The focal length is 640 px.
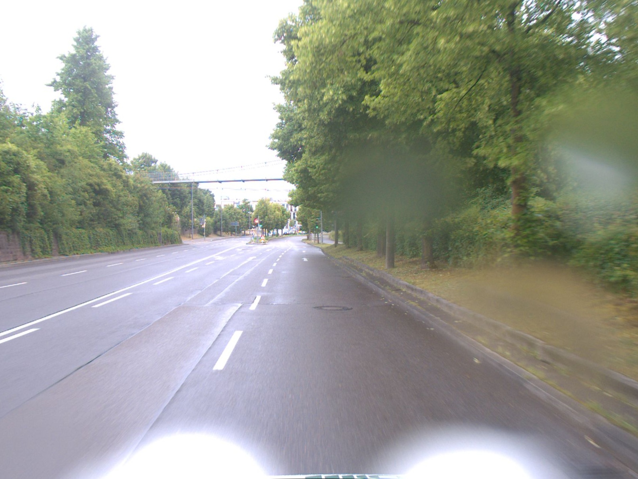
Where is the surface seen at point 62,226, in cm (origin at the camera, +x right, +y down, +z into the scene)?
(-1363, -65, 3435)

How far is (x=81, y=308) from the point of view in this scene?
13077 mm

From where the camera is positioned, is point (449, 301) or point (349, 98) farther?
point (349, 98)

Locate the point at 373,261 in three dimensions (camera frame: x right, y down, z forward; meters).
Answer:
(2.33, 0.90, 27.44)

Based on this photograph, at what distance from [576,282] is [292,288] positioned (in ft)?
29.9

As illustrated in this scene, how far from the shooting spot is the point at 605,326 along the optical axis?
7684mm

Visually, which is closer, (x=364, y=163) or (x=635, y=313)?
(x=635, y=313)

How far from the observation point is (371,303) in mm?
14616

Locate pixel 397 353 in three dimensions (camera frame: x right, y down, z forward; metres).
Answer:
(1.04, 1.44, 8.55)

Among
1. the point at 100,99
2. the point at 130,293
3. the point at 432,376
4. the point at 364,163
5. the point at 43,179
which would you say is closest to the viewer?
the point at 432,376

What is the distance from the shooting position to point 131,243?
50.2m

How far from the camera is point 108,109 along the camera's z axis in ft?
235

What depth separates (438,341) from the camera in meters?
9.48

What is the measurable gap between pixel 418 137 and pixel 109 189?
2988 cm

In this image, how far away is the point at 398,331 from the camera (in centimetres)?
1035

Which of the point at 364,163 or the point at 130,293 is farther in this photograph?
the point at 364,163

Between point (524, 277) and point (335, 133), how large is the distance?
25.9 feet

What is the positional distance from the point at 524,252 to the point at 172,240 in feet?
207

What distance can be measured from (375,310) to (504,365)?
6.22 metres

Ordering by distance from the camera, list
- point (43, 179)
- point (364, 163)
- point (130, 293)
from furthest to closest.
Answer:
point (43, 179)
point (364, 163)
point (130, 293)

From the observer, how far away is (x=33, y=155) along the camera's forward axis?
3108 cm

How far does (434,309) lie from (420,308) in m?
0.27

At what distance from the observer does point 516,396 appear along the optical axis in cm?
639
